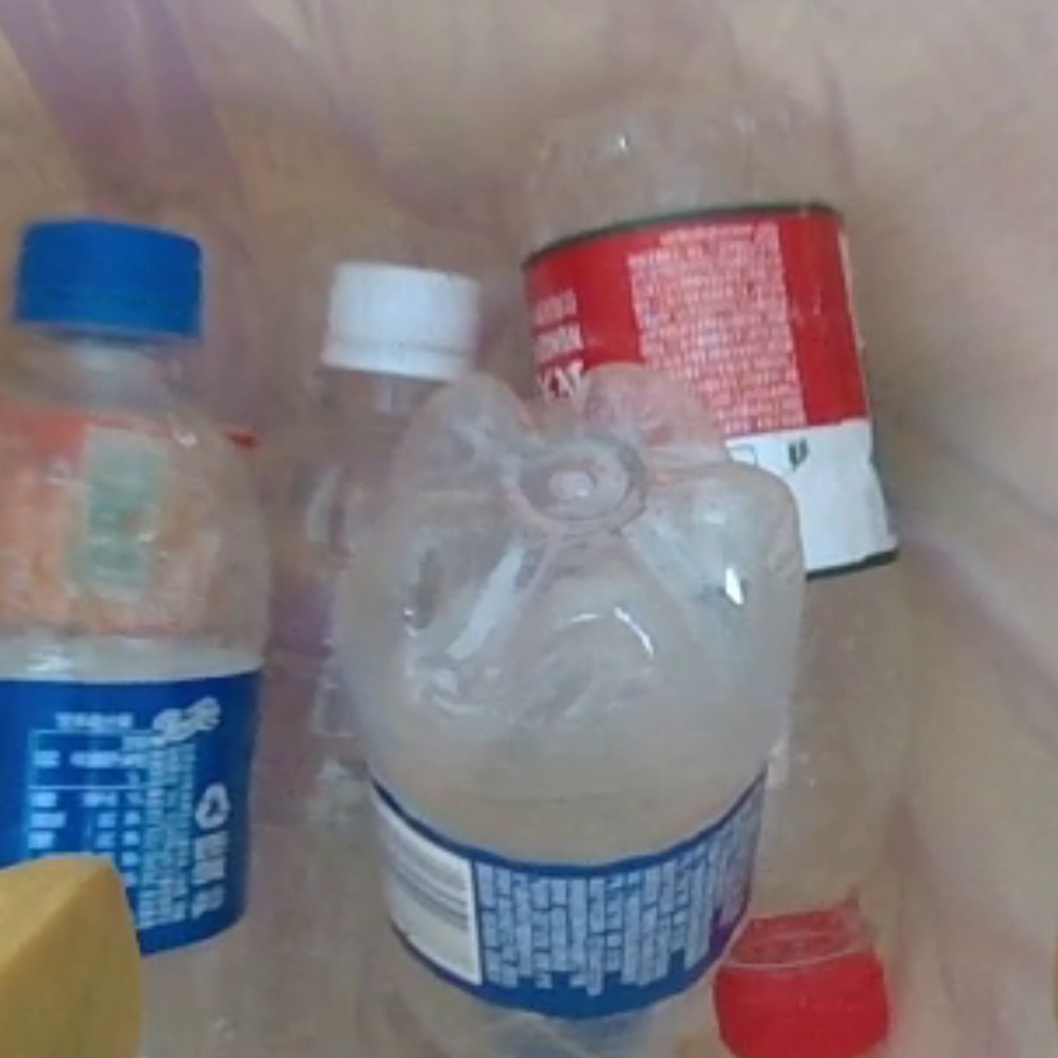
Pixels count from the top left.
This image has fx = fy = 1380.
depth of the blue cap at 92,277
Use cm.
22.6 cm.
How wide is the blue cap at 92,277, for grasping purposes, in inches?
0.7 in.
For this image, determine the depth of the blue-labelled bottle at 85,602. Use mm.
208 mm.
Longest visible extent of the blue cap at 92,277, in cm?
2.9 cm.
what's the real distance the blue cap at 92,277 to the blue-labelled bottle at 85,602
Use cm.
5.4 cm.
